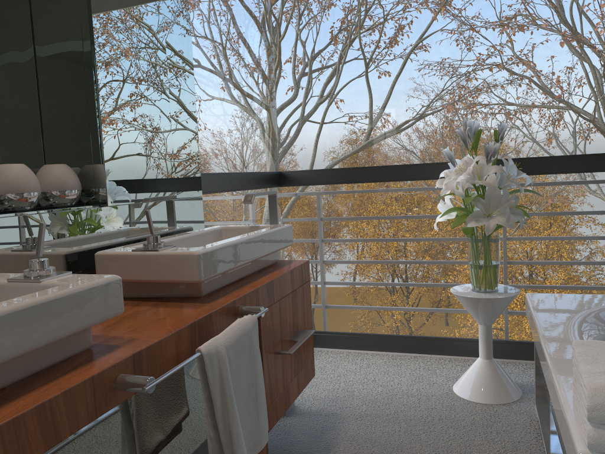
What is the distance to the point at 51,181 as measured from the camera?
60.4 inches

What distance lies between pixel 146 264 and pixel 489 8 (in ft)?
13.8

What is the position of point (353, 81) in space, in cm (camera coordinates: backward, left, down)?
(-527, -51, -141)

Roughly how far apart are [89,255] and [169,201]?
1.53ft

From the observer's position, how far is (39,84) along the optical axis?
169 centimetres

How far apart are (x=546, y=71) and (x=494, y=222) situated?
2713 millimetres

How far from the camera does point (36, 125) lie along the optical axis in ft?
5.54

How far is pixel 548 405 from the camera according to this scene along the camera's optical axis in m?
2.23

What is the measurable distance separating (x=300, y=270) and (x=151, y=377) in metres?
1.06

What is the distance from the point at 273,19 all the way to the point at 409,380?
4.40 meters

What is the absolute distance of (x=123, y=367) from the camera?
103cm

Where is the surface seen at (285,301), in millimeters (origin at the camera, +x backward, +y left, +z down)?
(-1853, 62, 281)

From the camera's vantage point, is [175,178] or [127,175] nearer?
[127,175]

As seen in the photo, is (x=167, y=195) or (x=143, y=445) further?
(x=167, y=195)

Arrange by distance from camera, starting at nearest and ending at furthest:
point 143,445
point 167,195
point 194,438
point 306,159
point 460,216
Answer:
point 143,445, point 194,438, point 167,195, point 460,216, point 306,159

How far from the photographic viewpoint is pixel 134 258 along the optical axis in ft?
4.87

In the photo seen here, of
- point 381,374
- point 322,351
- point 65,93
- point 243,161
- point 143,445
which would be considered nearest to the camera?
point 143,445

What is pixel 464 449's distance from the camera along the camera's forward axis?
1955mm

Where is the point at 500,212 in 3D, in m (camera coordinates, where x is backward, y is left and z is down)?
(-2.22, -0.84, -0.04)

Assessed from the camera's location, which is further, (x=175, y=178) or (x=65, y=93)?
(x=175, y=178)

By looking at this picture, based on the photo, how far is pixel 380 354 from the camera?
3.02m

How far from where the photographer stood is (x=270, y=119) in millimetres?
14404

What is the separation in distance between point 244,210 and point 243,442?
39.0m
